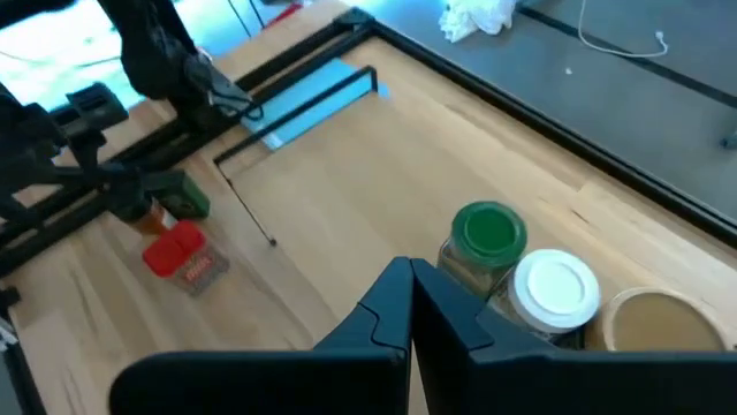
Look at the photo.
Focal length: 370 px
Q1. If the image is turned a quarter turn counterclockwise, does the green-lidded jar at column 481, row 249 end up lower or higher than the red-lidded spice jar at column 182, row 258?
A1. Higher.

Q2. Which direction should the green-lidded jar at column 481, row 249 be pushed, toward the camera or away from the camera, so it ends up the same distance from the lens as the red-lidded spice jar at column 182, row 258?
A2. Away from the camera.

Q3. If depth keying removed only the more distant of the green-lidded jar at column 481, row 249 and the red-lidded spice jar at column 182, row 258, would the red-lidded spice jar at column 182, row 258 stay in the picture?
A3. No.

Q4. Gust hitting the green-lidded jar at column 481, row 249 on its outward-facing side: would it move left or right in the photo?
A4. Left.

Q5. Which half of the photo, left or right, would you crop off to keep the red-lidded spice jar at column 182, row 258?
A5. Right.

